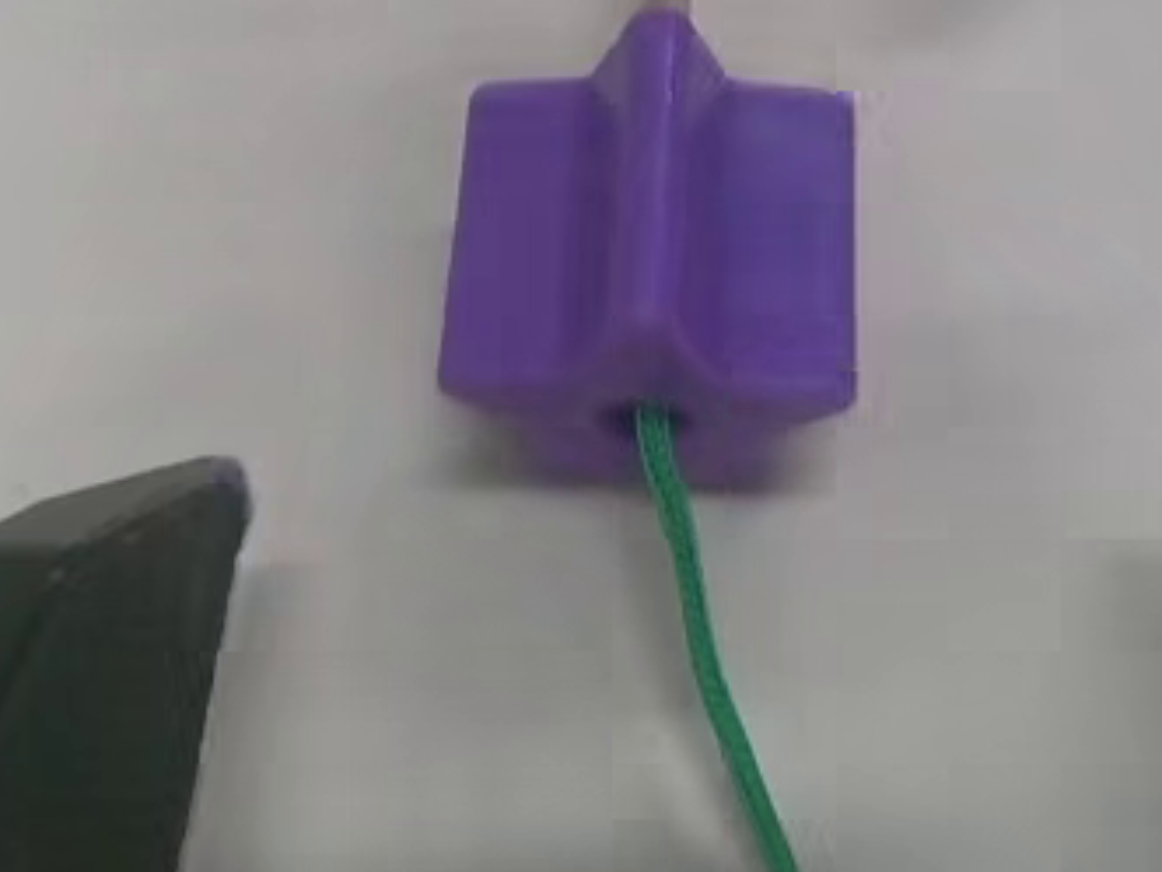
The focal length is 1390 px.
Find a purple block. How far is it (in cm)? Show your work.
Pixel: (656, 211)
Edges: (455, 228), (853, 262)
Size in pixels = √((853 − 455)² + (262 − 228)²) = 399 px
Real size ≈ 3.2 cm
Distance = focal length × real size / size in pixels = 1390 × 3.2 / 399 = 11.1 cm
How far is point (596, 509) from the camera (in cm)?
12.0
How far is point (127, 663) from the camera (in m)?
0.079
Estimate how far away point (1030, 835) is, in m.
0.105
